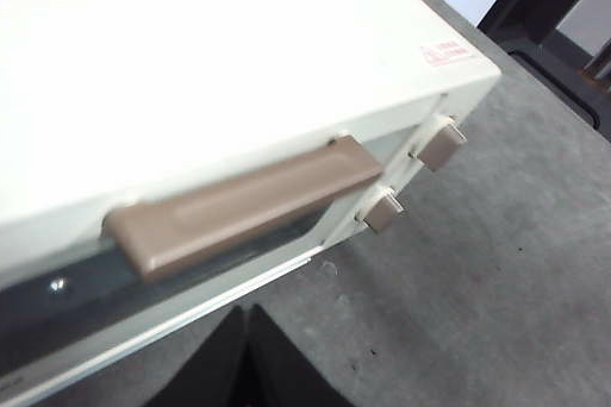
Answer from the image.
How far forward until the jaws are level with the tan door handle at <247, 199>? (in metres) Roughly is fine. Answer in a sentence.

That'd be 0.10 m.

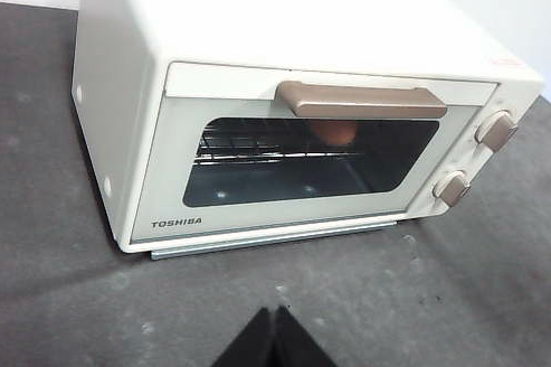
How far forward until the jaws are level with the oven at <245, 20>? (in metres) Roughly is fine. Answer in a sentence.

That'd be 0.25 m.

